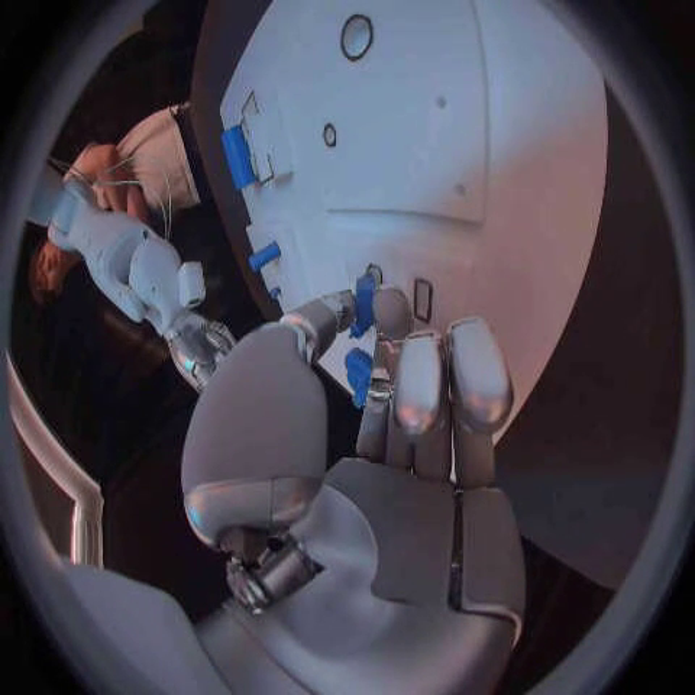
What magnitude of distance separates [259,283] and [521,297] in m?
0.451

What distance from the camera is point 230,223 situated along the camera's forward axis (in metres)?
0.368

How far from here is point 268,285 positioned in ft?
1.037

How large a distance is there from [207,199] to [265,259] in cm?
41.8

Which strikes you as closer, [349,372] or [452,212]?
[452,212]

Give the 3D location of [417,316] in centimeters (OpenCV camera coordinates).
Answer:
(4.3, -1.5, 12.3)

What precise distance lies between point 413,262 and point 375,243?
29mm

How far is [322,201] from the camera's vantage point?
0.458ft

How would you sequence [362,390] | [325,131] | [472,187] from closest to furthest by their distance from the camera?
1. [472,187]
2. [325,131]
3. [362,390]

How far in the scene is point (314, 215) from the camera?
15.4cm

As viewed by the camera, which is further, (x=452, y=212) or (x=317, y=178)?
(x=317, y=178)

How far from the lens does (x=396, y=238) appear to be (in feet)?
0.363

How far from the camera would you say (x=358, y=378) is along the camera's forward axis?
22.7 cm

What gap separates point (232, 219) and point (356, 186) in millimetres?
381

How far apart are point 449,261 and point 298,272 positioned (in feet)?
0.571

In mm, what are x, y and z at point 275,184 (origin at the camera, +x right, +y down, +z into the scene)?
(-81, -137, 174)

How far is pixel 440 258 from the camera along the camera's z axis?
96 millimetres

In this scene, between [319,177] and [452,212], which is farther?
[319,177]

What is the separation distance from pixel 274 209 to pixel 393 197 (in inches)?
6.56

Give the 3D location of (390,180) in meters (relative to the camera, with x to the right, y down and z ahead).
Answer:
(0.020, -0.069, 0.088)

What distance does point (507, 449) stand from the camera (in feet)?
0.395

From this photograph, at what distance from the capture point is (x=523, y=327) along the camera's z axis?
77 millimetres

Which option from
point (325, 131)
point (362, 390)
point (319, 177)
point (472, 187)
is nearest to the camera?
point (472, 187)
